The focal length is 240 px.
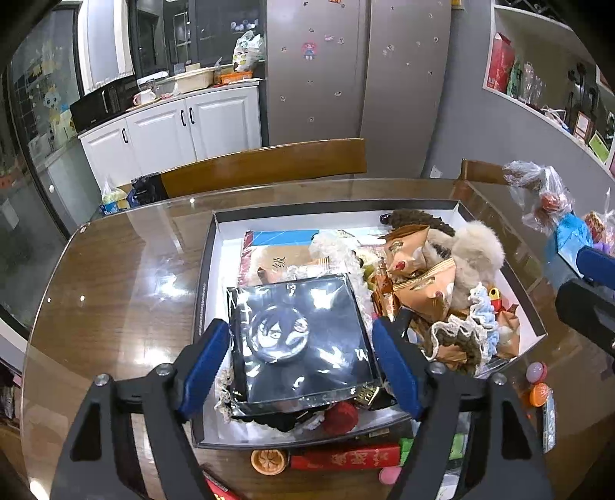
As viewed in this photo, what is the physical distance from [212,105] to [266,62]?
1.851 feet

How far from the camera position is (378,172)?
1.220 meters

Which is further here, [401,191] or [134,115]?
[134,115]

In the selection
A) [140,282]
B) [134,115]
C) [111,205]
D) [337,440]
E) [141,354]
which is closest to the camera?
[337,440]

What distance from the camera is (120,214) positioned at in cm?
31.3

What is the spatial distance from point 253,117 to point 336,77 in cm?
63.7

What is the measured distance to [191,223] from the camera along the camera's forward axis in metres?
0.289

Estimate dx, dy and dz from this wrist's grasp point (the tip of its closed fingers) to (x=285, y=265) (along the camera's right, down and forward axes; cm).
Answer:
(-1.5, -2.7, 9.8)

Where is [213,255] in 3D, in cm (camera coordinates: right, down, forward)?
(-8.5, -0.2, 21.9)

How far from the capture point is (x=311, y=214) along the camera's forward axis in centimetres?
25.4

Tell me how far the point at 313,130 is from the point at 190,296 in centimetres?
103.2

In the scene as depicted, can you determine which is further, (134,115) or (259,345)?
(134,115)

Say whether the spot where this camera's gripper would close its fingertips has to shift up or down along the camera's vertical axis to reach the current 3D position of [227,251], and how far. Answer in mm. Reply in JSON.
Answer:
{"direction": "up", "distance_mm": 41}

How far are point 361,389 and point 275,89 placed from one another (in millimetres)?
1084

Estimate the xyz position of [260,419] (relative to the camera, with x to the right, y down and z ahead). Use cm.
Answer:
(-2.6, 10.2, 12.2)

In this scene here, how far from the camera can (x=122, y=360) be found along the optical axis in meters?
0.163

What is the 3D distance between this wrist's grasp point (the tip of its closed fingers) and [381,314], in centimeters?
7.6

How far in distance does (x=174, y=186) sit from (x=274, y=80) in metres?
0.756

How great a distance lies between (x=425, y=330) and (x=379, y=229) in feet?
0.452

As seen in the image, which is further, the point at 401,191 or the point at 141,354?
the point at 401,191

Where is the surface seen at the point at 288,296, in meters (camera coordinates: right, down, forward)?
(-0.007, 0.020, 0.124)

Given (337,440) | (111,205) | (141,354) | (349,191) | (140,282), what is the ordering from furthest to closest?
1. (111,205)
2. (349,191)
3. (140,282)
4. (141,354)
5. (337,440)

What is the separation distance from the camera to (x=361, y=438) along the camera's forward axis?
128mm

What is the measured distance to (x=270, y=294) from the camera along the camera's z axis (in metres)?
0.126

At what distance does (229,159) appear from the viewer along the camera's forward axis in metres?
0.404

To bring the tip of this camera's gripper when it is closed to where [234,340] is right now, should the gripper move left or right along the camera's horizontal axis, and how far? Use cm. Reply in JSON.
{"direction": "left", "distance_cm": 3.6}

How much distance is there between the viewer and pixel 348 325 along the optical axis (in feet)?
0.372
